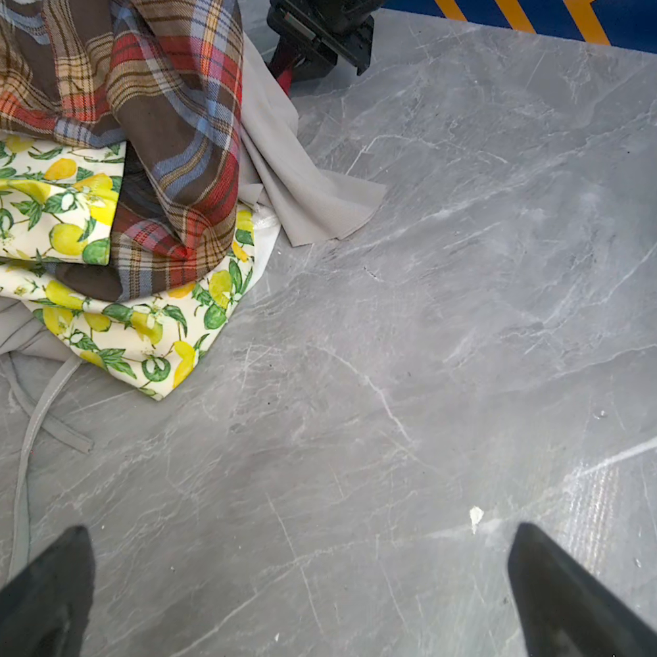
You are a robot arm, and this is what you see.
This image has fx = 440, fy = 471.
Suppose the grey drawstring @ x=29, y=431 gets bumped rightward in the photo. Does that move it toward the centre? Answer: Yes.
If you covered the half of the photo that does show the grey drawstring @ x=29, y=431, which half would stay visible, right or left? Answer: Right.
